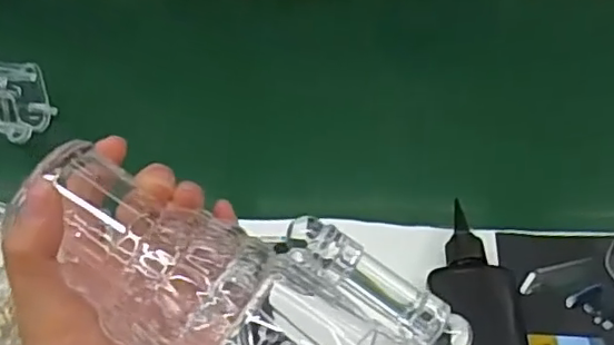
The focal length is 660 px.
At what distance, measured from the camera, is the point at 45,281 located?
0.233m

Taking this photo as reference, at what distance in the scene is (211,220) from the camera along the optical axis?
263 millimetres

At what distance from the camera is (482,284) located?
16.70 inches

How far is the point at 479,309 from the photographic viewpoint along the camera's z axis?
41.0cm

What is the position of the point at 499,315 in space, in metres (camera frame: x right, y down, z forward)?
(0.122, 0.091, 0.410)

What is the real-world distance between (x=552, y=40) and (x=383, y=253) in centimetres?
48.1

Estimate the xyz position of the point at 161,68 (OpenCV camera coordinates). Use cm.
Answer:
(-16.7, -11.7, 77.4)

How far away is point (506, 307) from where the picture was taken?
1.359ft

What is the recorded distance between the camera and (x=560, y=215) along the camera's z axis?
0.947 m

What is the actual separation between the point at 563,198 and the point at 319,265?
2.442 feet

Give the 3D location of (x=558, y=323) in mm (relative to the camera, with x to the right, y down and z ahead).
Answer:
(163, 98, 418)

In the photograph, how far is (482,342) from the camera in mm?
392

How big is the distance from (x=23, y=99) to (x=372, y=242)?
1.011 ft

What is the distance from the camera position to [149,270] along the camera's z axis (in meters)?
0.241

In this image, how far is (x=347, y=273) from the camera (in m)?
0.291

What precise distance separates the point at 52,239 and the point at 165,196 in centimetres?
4.8

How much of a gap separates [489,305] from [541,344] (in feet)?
0.131
